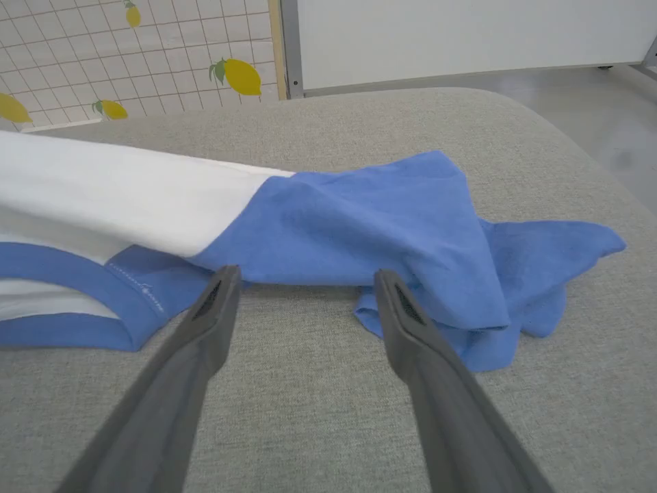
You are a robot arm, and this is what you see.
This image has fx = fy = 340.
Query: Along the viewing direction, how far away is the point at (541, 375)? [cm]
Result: Its depth is about 18.1 centimeters.
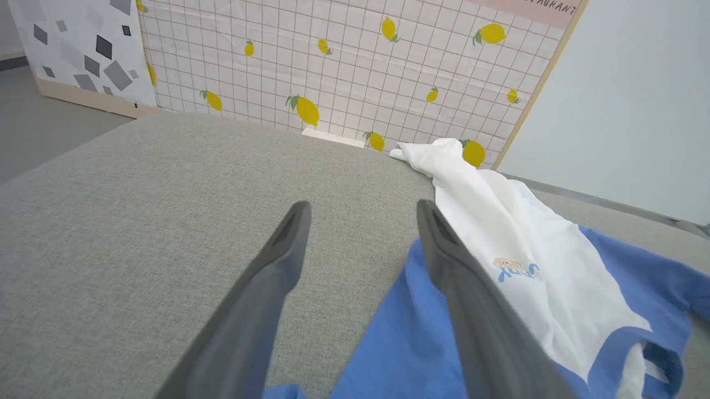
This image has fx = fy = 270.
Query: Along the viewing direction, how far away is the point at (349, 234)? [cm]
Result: Its depth is about 26.0 centimeters.
